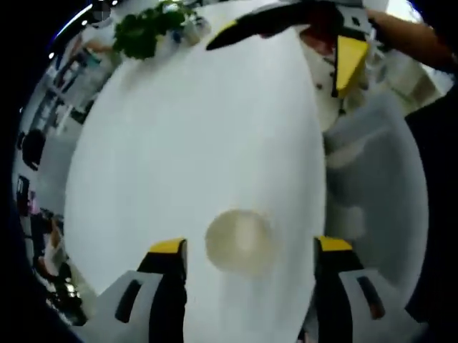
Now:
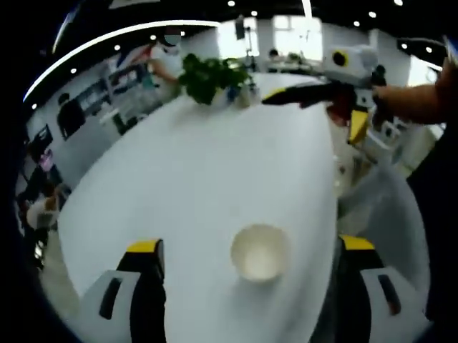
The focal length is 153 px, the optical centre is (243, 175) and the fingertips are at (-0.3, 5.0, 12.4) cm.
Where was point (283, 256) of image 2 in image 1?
[267, 245]
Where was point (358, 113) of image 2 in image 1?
[349, 40]
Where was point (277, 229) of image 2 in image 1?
[255, 215]
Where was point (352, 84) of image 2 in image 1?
[332, 1]
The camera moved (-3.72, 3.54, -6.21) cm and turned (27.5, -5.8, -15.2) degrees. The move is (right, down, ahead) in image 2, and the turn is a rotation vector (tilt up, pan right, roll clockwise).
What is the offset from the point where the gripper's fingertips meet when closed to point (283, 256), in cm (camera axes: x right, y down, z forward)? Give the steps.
Match in image 1: (267, 245)
Lens distortion: large, but it mostly cancels out here
Without the rotation = (267, 245) rotated by (-27.5, 5.8, 15.2) degrees = (257, 384)
Shift in y = 384 - 256 = 128 px
Pixels from centre = 384 - 175 = 209 px
Depth = (focal length × move down - pixels from centre × move ahead) / shift = (153 × 3.54 - 209 × (-6.21)) / 128 = (541.62 - (-1297.89)) / 128 = 1839.51 / 128 = 14.4 cm
Right of the camera ≈ 4.2 cm
Down from the camera ≈ 8.8 cm
Offset = (right, down, depth) - fingertips = (4.2, 8.8, 14.4) - (-0.3, 5.0, 12.4) = (4.5, 3.8, 2.0) cm
Between the fingers? no
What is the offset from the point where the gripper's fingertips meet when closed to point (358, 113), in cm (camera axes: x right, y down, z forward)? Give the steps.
Match in image 1: (349, 40)
Lens distortion: too large to triangulate
Estimated depth ≈ 13.1 cm
Right of the camera ≈ 13.4 cm
Down from the camera ≈ -7.3 cm
Offset = (right, down, depth) - fingertips = (13.4, -7.3, 13.1) - (-0.3, 5.0, 12.4) = (13.7, -12.3, 0.7) cm
Between the fingers? no
